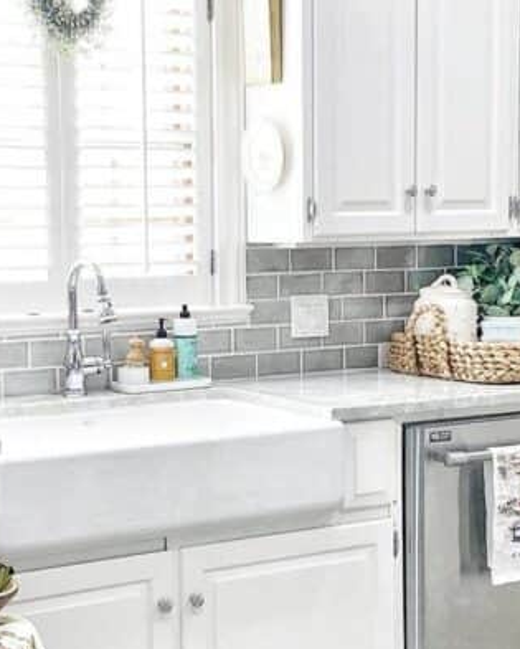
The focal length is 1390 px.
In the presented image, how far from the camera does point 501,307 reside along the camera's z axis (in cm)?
406

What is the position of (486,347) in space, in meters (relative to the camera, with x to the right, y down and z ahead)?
(0.61, 0.06, 3.81)

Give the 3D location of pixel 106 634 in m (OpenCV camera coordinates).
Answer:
(-0.34, 0.68, 3.02)

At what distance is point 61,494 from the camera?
2.87 m

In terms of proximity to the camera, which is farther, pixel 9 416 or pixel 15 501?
pixel 9 416

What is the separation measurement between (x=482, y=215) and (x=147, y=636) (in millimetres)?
1597

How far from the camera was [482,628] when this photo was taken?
3591 millimetres

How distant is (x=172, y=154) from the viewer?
3853 millimetres

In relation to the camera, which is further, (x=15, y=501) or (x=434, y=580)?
(x=434, y=580)

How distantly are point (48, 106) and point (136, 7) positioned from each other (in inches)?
14.9

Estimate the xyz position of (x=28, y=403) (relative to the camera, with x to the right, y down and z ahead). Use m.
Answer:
(-0.58, 0.20, 3.50)

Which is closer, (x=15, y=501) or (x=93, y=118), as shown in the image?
(x=15, y=501)

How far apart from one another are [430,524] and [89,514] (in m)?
0.97

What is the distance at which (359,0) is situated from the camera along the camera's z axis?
372 centimetres

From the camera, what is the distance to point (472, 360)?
3805 mm

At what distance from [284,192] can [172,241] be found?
36cm

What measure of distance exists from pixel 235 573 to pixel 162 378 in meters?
0.70

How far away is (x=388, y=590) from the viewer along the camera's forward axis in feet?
11.3

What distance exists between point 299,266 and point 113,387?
0.70 meters

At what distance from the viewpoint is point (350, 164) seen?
3738mm

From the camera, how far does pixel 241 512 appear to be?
10.2ft
